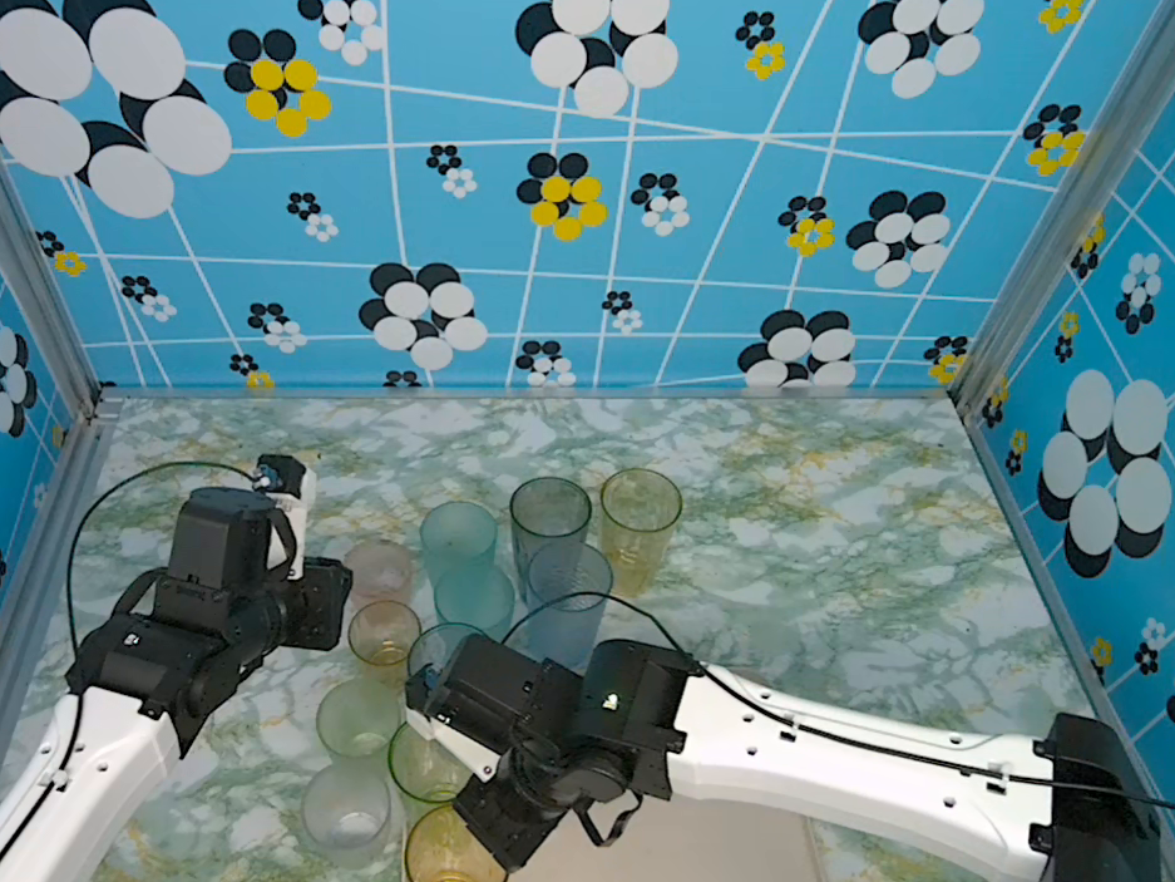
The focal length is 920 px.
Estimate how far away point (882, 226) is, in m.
1.076
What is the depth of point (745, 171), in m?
1.030
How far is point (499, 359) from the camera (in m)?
1.242
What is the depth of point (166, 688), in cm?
52.8
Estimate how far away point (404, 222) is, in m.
1.079
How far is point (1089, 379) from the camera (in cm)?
103.3
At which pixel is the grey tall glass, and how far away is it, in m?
(546, 511), 0.980 m
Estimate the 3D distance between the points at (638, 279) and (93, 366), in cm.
73.1
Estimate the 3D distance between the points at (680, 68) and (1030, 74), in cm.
35.3
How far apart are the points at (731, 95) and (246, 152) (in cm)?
52.0
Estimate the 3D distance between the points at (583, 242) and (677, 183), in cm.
12.5
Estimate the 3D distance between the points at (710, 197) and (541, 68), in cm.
24.9
